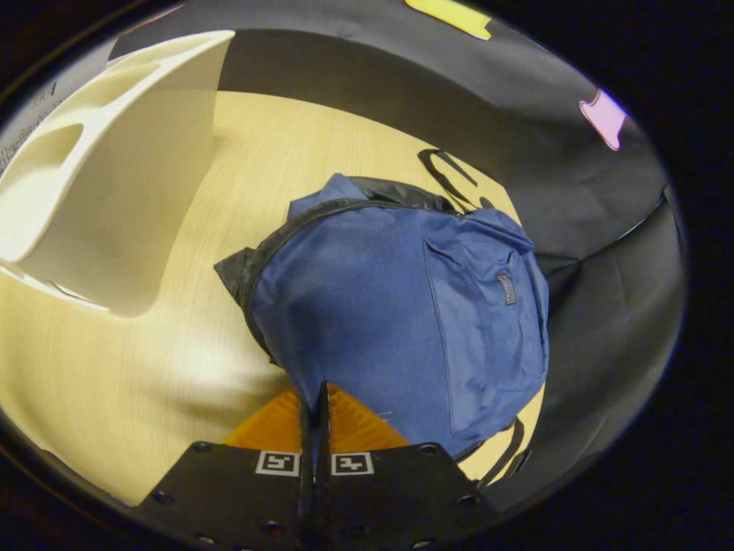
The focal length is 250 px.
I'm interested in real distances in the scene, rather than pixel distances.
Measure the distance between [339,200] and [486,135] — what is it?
1.363 feet

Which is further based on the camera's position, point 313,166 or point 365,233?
point 313,166

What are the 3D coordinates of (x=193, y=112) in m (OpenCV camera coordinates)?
(-0.121, -0.146, 0.111)

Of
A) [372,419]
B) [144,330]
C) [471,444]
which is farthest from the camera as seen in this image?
[471,444]

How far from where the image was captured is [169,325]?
6.07 inches

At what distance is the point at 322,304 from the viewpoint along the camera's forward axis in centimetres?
18.2

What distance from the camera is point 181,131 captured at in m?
0.110

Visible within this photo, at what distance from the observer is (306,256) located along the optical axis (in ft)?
0.634

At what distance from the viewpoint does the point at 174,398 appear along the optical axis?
0.436ft

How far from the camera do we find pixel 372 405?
0.546 feet

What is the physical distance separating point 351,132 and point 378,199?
22.1 cm

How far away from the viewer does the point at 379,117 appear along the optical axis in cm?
39.4

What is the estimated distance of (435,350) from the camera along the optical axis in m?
0.203

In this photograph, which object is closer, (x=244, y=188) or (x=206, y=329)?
(x=206, y=329)

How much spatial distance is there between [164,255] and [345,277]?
0.523 ft

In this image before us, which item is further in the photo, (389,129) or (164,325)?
(389,129)

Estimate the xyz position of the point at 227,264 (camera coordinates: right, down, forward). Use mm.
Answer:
(-116, -11, 183)

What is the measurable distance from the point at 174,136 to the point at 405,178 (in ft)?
1.059

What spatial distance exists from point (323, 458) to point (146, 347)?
7.24 inches

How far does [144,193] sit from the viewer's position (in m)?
0.095

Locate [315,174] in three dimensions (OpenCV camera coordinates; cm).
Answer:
(-6.0, -14.4, 28.2)

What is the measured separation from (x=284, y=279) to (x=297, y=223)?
5.9 centimetres

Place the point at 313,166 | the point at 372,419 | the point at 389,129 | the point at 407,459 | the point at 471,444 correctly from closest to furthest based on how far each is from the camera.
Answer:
1. the point at 407,459
2. the point at 372,419
3. the point at 471,444
4. the point at 313,166
5. the point at 389,129
